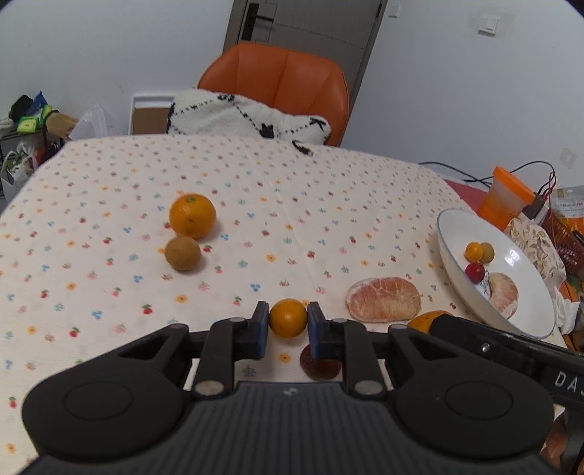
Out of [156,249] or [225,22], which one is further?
[225,22]

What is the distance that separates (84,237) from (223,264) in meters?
0.12

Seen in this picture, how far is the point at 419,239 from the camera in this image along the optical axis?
0.29 meters

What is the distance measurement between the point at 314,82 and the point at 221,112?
0.966 feet

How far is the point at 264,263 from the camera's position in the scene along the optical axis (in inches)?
8.18

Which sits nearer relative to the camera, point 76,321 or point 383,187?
point 76,321

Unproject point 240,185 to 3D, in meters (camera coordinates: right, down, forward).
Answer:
(-0.054, -0.063, 0.284)

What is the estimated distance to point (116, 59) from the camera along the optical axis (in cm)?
94.8

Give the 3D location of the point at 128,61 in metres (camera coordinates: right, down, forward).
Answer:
(-0.843, -0.950, 0.990)

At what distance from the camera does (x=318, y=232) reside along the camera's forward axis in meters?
0.25

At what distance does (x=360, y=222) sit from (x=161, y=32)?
1.45 metres

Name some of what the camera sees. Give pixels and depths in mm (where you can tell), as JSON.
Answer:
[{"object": "white blanket", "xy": [248, 116], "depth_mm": 661}, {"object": "orange-lidded jar", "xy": [506, 198], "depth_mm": 357}, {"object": "dark red fruit", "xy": [320, 365]}, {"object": "plate", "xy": [449, 234], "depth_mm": 277}, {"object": "floral tablecloth", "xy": [256, 204], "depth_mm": 263}, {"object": "orange chair", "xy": [277, 80], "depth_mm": 727}]

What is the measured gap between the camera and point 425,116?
1.02 metres

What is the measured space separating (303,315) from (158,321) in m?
0.09

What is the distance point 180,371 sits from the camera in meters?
0.08

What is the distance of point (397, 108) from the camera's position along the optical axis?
118.0 cm

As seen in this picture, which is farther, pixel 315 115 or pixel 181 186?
pixel 315 115

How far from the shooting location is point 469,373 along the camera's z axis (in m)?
0.06
